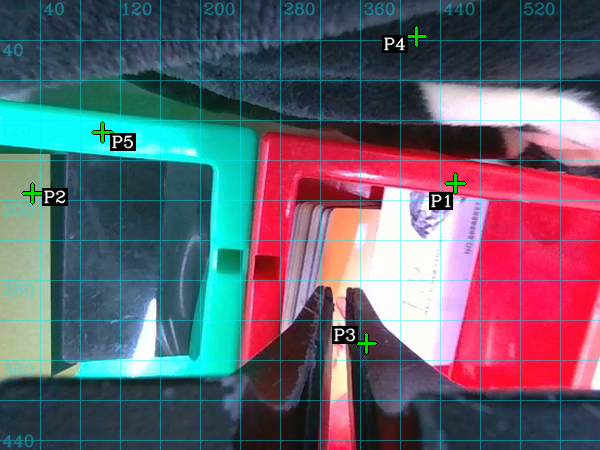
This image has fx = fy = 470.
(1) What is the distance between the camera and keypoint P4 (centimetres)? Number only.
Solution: 7.9
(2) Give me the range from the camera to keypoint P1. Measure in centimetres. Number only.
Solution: 12.5
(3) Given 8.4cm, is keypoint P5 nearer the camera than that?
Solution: no
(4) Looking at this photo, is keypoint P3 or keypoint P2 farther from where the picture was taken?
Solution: keypoint P2
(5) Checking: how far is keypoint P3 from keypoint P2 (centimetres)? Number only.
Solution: 12.8
